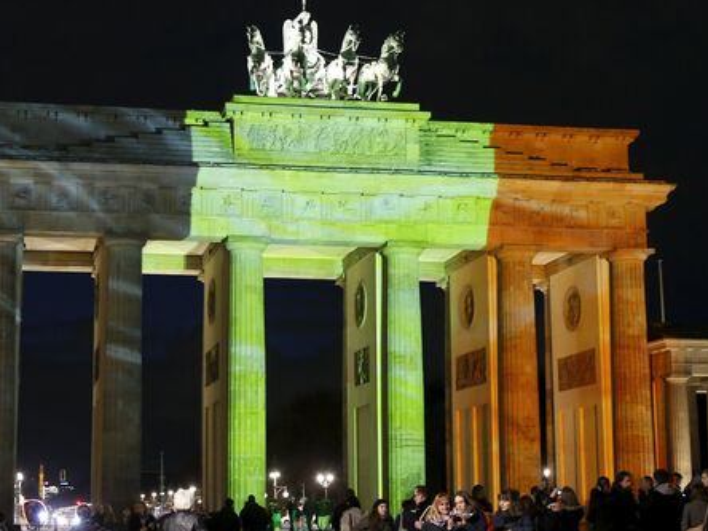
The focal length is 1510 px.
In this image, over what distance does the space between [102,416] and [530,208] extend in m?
17.2

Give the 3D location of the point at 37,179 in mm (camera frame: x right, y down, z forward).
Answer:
(-10888, -2963, 51689)

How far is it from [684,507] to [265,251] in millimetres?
33635

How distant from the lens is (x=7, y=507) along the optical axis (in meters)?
49.2

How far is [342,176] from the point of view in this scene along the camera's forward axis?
53227 mm

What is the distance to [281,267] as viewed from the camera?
200 ft

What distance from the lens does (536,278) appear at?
201 feet

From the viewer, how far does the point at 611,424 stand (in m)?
55.3

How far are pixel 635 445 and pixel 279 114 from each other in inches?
684

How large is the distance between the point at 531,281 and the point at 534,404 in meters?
4.57

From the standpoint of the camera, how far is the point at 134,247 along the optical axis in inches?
2057

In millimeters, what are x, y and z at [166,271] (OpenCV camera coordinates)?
(-7530, 256, 60535)

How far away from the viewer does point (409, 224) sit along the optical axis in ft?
178

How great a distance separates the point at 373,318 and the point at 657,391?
14.3m

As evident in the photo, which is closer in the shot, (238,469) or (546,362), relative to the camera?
(238,469)

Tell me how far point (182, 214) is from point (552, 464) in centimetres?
1891

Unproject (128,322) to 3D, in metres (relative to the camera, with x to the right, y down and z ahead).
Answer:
(-7.80, 1.98, 52.02)

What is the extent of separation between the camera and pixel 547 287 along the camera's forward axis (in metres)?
61.4

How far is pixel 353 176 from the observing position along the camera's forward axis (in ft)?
175
